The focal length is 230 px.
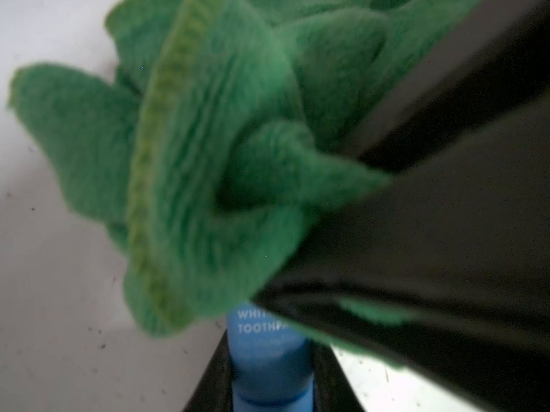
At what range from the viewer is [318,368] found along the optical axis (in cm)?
7.3

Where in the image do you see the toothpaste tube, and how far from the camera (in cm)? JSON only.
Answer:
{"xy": [269, 359], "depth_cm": 7.9}

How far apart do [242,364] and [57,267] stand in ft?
0.263

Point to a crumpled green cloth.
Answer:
[210, 161]

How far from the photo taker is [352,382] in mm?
101

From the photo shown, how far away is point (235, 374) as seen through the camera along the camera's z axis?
0.256ft

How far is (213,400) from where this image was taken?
62mm

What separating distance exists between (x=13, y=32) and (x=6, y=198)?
0.214 feet

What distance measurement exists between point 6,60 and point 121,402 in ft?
0.450

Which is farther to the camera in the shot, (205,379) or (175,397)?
(175,397)

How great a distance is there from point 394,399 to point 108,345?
0.392 ft

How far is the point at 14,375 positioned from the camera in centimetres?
8.6

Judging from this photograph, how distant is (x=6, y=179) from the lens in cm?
9.0

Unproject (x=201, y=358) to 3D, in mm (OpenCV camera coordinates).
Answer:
(-30, 57, 94)

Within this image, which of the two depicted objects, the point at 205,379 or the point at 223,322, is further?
the point at 223,322

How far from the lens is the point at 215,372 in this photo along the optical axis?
70mm

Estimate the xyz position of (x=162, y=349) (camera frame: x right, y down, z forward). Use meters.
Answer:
(-0.045, 0.054, 0.093)

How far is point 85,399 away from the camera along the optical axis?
8.8 cm
